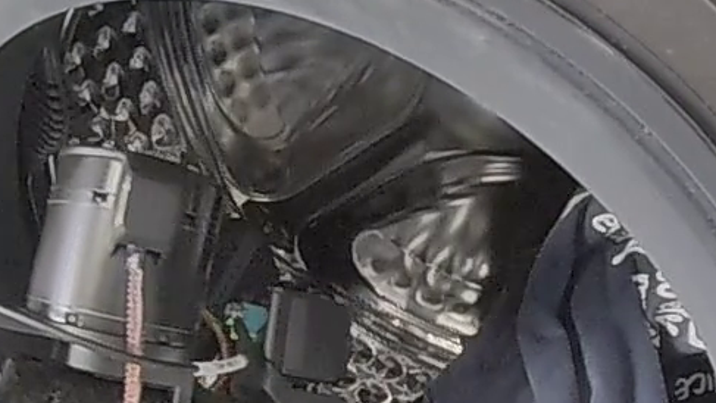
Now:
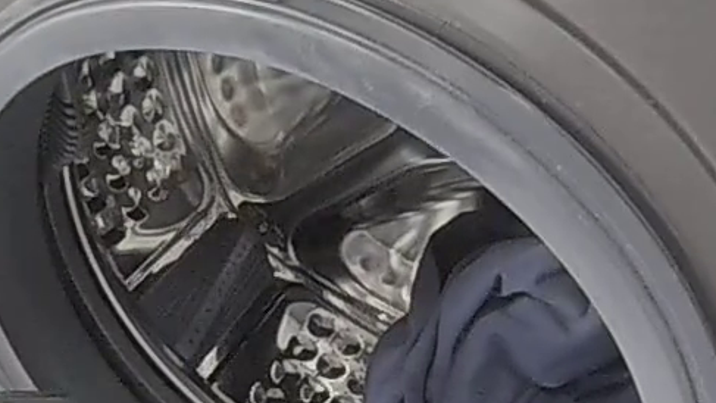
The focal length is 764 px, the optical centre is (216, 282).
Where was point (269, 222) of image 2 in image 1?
[275, 223]
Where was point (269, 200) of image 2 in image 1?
[274, 199]
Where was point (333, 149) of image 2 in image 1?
[341, 143]
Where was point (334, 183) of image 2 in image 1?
[343, 180]
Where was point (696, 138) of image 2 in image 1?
out of view
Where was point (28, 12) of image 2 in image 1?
out of view
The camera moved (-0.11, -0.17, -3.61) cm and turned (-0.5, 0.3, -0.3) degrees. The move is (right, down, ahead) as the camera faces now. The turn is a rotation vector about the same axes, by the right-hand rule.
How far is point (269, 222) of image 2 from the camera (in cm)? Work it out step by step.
Same point in image 1: (275, 223)
Lens distortion: small
With the camera's turn undone = (275, 223) rotated by (0.5, -0.3, 0.3) degrees = (271, 217)
Shift in y = 217 - 222 = -5 px, too small to triangulate
Depth ≈ 63.2 cm
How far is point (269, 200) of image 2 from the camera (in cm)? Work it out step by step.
Same point in image 1: (274, 199)
Lens distortion: small
With the camera's turn undone = (274, 199) rotated by (0.5, -0.3, 0.3) degrees = (270, 193)
Shift in y = 193 - 200 = -7 px, too small to triangulate
Depth ≈ 62.1 cm
